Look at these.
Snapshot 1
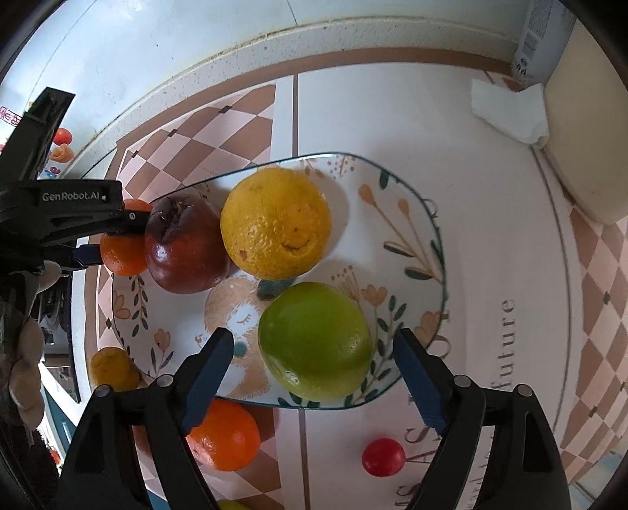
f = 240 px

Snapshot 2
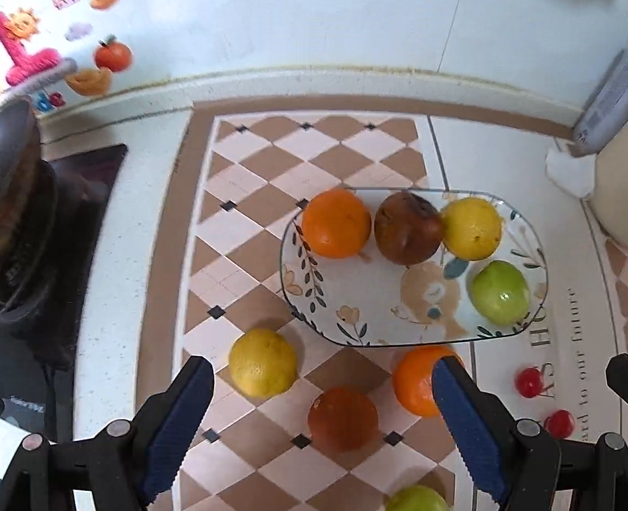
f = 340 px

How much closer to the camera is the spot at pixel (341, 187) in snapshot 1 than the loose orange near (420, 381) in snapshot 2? 9 centimeters.
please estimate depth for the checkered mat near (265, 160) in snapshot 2 39 centimeters.
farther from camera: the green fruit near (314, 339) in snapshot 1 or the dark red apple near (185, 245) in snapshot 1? The dark red apple.
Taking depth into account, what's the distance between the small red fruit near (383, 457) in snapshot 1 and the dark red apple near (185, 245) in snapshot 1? 18 centimeters.
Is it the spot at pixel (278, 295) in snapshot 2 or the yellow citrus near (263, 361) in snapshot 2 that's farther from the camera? The spot at pixel (278, 295) in snapshot 2.
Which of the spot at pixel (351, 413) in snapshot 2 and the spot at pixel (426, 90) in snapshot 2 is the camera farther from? The spot at pixel (426, 90) in snapshot 2.
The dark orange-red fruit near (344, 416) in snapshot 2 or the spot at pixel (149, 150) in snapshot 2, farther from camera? The spot at pixel (149, 150) in snapshot 2.
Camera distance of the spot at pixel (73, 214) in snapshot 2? 36 centimeters.
